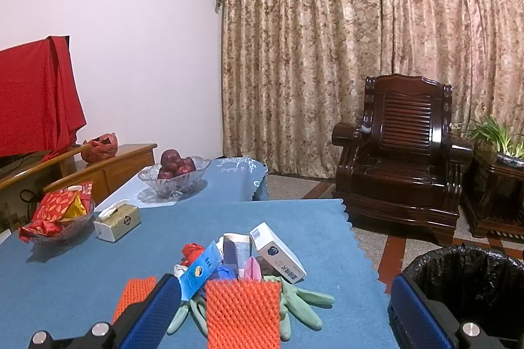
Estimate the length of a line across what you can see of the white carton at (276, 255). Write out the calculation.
True size: about 12.0 cm
Opposite edges: (252, 229), (300, 281)
Apparent size = sqrt((300 - 252)^2 + (281 - 229)^2) = 71 px
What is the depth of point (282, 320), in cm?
33.3
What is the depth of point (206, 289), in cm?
33.1
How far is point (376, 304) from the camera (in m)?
0.364
